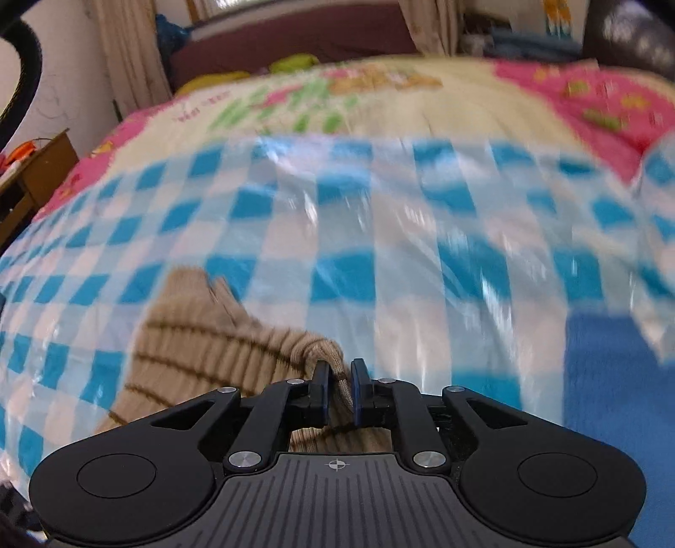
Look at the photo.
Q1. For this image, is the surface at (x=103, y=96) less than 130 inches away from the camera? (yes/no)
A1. Yes.

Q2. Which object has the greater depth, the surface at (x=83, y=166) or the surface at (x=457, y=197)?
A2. The surface at (x=83, y=166).

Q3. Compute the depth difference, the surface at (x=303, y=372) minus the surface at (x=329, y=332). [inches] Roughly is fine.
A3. -3 inches.

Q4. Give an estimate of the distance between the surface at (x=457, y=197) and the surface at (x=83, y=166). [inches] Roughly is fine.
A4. 41 inches.

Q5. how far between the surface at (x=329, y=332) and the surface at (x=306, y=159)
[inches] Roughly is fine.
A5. 10 inches.

